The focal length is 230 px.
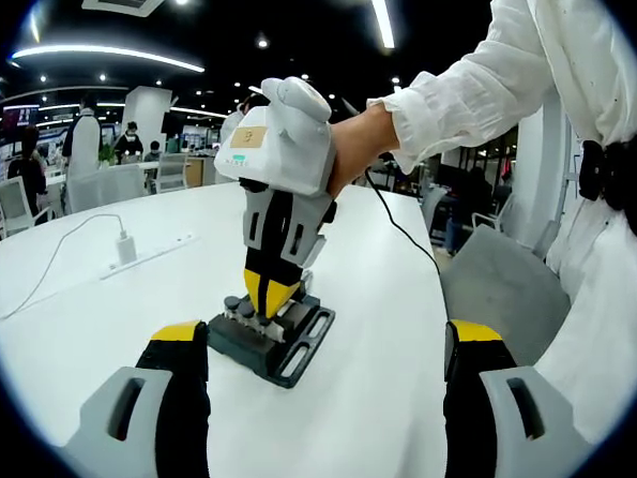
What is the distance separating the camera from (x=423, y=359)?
0.25 m

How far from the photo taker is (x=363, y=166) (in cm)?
19.4

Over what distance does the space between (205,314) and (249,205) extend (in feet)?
0.63

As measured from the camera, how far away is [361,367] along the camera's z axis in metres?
0.24

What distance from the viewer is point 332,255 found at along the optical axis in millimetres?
538

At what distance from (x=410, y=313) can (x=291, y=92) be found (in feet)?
1.18

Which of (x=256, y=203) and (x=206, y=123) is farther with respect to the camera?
(x=206, y=123)

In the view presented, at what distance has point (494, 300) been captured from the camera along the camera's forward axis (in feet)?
0.93

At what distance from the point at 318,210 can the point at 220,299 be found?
9.53 inches

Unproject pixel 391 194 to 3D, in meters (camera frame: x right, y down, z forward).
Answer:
(0.573, -0.348, 1.697)

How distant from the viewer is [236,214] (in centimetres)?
74.3

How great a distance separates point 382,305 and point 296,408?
23.7 cm

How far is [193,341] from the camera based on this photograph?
0.08 metres

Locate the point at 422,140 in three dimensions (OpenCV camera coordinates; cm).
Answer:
(10.2, -9.6, 19.2)

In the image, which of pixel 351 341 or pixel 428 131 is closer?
pixel 428 131

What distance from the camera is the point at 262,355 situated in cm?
19.7

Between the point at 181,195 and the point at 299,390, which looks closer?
the point at 299,390

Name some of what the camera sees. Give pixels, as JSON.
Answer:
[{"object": "long ceiling strips", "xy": [379, 16]}]
